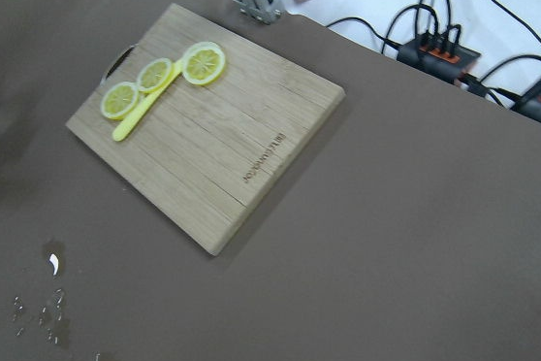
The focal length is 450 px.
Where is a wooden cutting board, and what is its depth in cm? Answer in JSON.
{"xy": [211, 146], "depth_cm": 53.9}
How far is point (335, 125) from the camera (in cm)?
51.6
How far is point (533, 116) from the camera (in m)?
0.50
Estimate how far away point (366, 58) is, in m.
0.54
